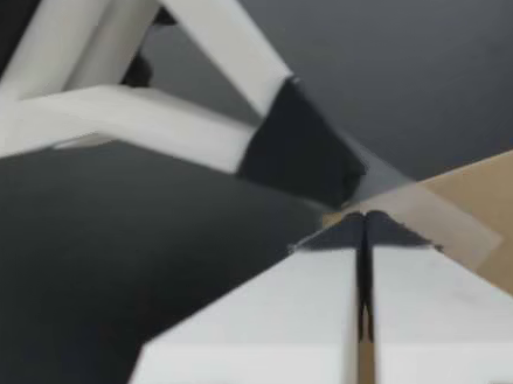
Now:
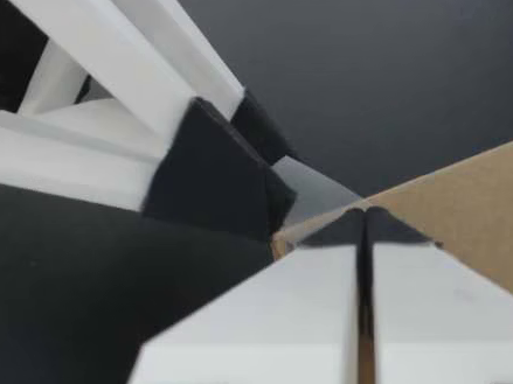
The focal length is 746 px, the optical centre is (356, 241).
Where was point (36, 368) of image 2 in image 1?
[77, 375]
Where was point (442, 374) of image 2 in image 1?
moved
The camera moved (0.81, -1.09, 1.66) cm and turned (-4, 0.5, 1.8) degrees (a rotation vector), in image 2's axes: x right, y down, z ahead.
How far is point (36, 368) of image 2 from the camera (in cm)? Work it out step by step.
Match in image 1: (77, 375)
Lens distortion: small
Without the rotation = (77, 375) rotated by (4, -0.5, -1.8) degrees = (76, 331)
Shift in x = 76 − 36 = 40 px
Pixels from centre = 76 − 356 = -280 px
Depth = (focal length × move right − pixels from centre × move ahead) / shift = (746 × 0.81 − (-280) × 1.66) / 40 = (604.26 − (-464.8)) / 40 = 1069.06 / 40 = 26.7 cm
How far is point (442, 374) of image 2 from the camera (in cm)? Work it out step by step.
Match in image 1: it moved, so can't triangulate
Depth by eye ≈ 6.4 cm
